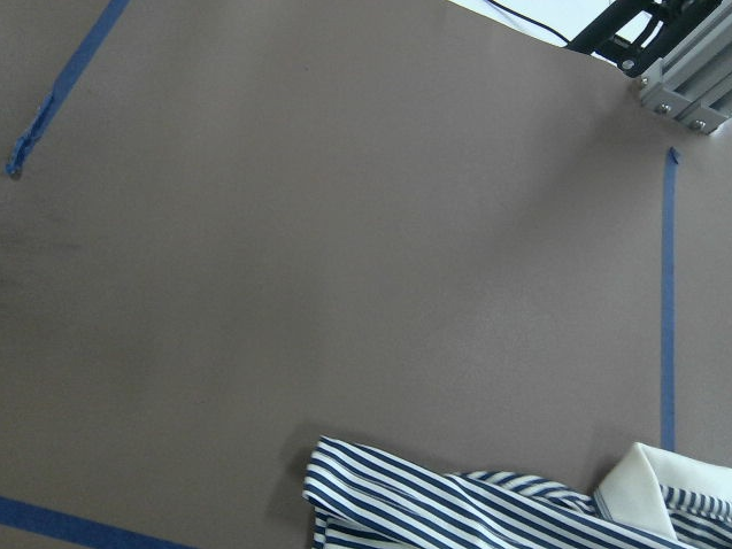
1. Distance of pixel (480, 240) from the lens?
Its depth is about 337 mm.
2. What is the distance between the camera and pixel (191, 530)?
237 mm, roughly.
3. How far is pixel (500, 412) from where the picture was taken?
Close to 295 mm.
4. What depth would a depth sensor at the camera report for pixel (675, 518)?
Its depth is about 291 mm.
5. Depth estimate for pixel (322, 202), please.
316 mm, roughly.
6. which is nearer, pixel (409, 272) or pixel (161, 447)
Pixel (161, 447), I think.
